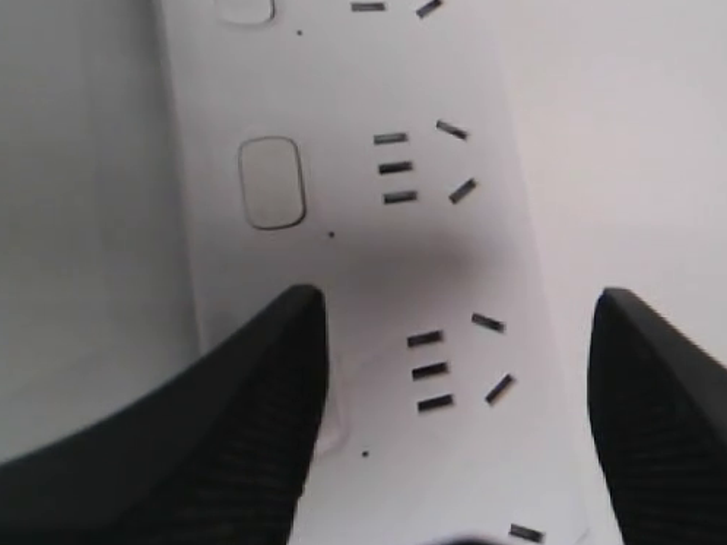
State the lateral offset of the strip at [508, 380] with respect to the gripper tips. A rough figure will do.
1 centimetre to the right

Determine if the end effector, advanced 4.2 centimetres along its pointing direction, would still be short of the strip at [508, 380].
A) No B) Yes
A) No

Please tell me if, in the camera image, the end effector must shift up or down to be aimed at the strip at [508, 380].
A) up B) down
B) down

